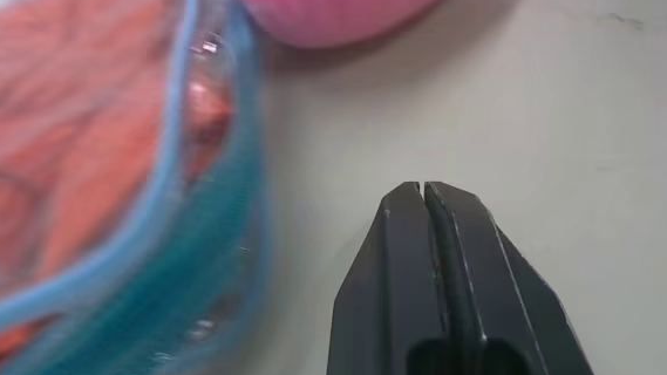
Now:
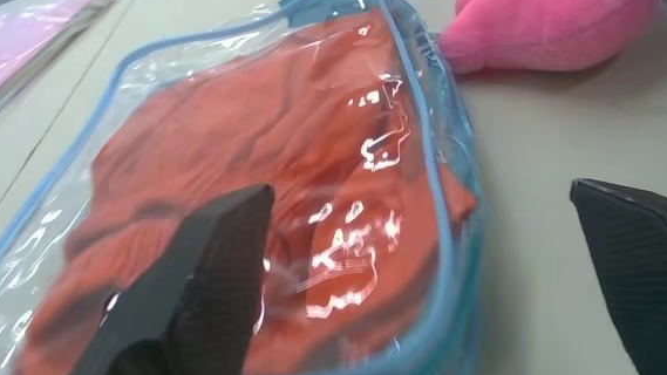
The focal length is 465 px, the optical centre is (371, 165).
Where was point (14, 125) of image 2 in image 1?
out of view
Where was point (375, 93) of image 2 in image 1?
moved
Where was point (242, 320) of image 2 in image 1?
on the gripper
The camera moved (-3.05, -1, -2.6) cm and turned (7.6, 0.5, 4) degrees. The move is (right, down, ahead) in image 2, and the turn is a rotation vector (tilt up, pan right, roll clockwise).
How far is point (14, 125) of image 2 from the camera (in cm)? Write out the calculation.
In image 1: out of view, so can't triangulate
Depth by eye ≈ 38.9 cm
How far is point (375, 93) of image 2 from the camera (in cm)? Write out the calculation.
In image 1: it moved, so can't triangulate
Depth by eye ≈ 18.2 cm
